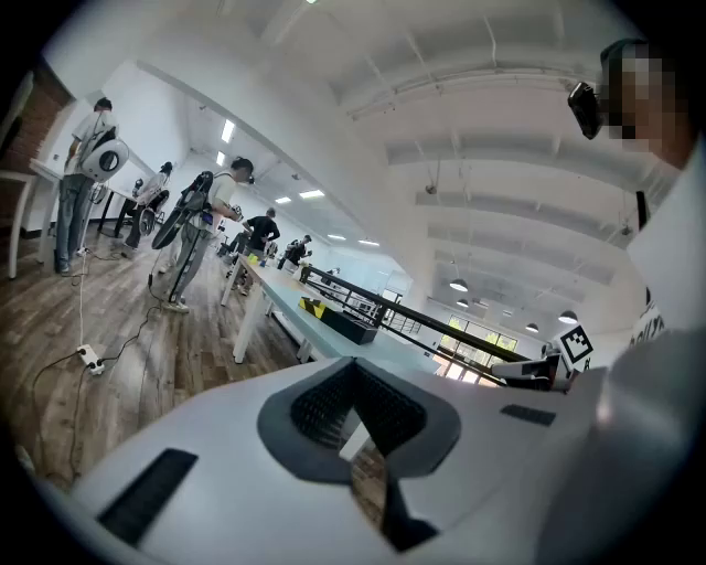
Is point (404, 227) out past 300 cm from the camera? yes
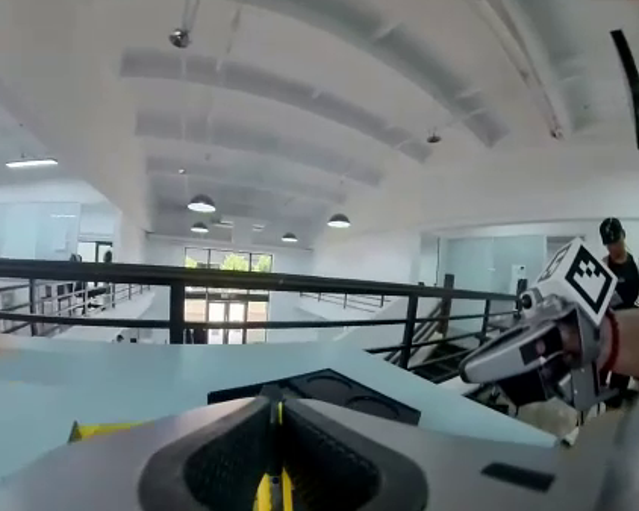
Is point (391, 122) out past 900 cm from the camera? no
